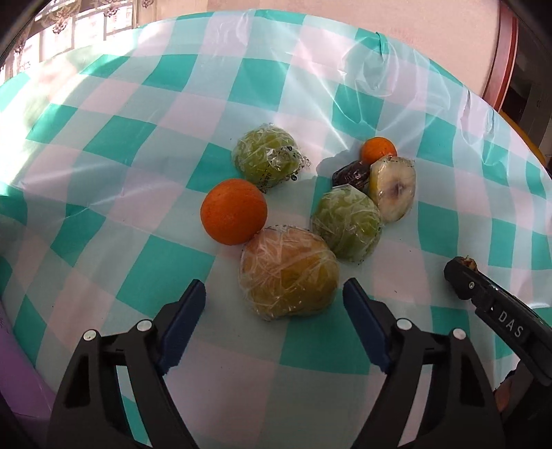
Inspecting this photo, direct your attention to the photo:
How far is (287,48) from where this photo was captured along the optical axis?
6.55 inches

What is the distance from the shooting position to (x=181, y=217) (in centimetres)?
15.9

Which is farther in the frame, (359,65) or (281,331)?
(359,65)

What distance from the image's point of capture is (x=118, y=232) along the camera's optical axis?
0.462 feet

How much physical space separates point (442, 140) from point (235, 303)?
10.82 inches

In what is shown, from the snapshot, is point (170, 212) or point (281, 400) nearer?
point (281, 400)

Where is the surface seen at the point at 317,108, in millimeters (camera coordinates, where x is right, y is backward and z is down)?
(43, -194, -123)

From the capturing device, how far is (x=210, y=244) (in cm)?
14.7

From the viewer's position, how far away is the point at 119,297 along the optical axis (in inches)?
4.32

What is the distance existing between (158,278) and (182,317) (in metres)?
0.057

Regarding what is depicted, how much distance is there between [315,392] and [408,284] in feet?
0.357

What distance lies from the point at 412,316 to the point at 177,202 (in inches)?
8.31

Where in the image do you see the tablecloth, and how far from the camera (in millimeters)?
[145, 145], 156 millimeters

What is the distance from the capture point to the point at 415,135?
7.33 inches

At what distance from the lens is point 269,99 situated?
194 mm

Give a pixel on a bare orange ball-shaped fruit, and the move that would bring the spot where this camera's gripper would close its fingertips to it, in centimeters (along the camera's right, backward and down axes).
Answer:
(234,211), offset (-2.4, 0.6, -4.4)

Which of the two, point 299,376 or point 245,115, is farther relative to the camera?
point 245,115

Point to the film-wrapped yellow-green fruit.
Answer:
(288, 271)

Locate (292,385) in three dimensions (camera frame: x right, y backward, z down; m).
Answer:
(0.009, -0.094, 0.088)

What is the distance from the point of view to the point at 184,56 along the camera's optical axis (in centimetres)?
17.8
